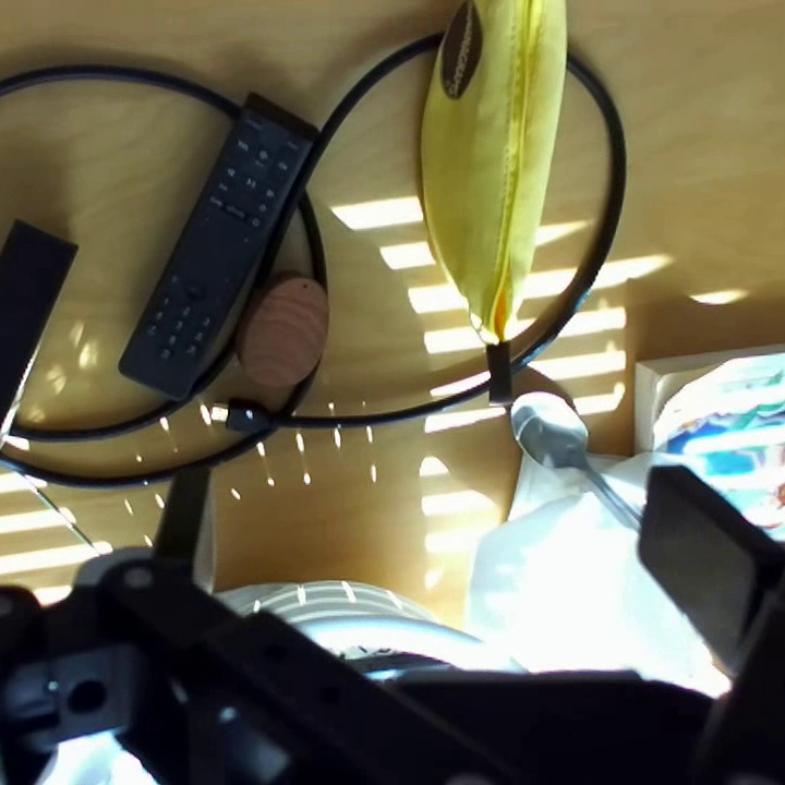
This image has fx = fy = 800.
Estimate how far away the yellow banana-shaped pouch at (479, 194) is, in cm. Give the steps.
Real size ≈ 7.6 cm
Opposite edges: (418, 185), (543, 205)
Size in pixels = √((543 - 418)² + (205 - 185)²) = 127 px
Distance from the camera = focal length × real size / size in pixels = 800 × 7.6 / 127 = 47.9 cm
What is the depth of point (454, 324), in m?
0.52
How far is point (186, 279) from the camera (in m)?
0.48
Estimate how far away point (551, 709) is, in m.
0.09
